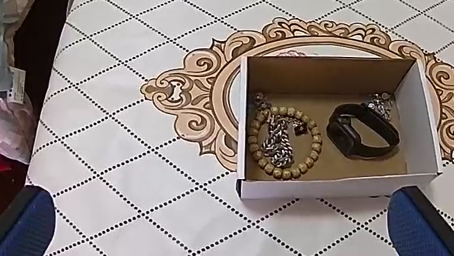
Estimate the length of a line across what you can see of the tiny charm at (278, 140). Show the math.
True span ≈ 7.6 cm
Edges: (248, 127), (317, 157)
Span in pixels = √((317 − 248)² + (157 − 127)²) = 75 px
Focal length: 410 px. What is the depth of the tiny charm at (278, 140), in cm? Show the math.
Distance = focal length × true span / span in pixels = 410 × 7.6 / 75 = 41.5 cm
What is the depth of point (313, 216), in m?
0.364
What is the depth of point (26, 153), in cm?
59.0
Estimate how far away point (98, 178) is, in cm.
39.1
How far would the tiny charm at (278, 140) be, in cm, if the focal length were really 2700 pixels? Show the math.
Distance = focal length × true span / span in pixels = 2700 × 7.6 / 75 = 273.6 cm
